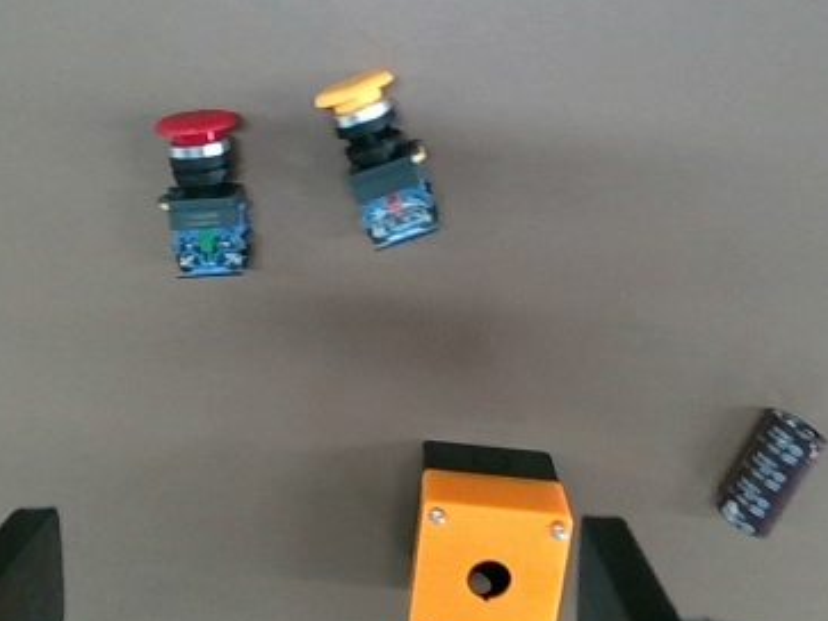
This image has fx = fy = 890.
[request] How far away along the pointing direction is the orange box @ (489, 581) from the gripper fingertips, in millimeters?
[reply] Approximately 256 millimeters.
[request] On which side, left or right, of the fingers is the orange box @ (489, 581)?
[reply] It's right for the orange box @ (489, 581).
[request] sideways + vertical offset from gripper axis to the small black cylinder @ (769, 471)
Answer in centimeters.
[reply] It's 21.1 centimeters right and 10.5 centimeters down in the gripper's frame.
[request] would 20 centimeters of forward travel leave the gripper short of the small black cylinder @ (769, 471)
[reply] Yes.
